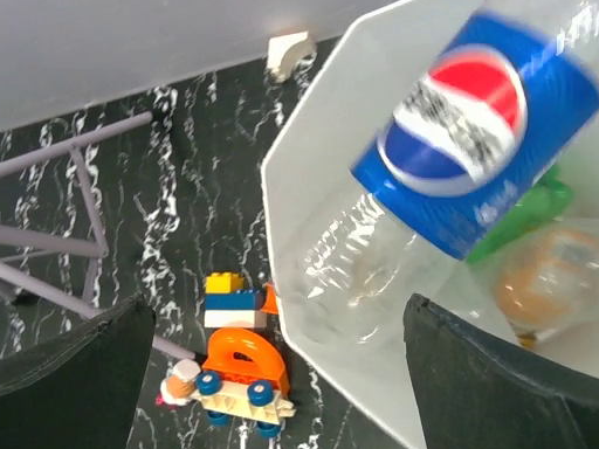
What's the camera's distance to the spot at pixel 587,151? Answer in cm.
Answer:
31.8 cm
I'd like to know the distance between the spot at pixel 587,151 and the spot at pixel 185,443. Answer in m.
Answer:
0.507 m
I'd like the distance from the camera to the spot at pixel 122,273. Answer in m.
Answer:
0.620 m
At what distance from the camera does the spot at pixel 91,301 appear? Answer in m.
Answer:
0.629 m
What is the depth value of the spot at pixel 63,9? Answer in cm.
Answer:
51.0 cm
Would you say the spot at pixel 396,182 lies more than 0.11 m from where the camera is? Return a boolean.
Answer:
True
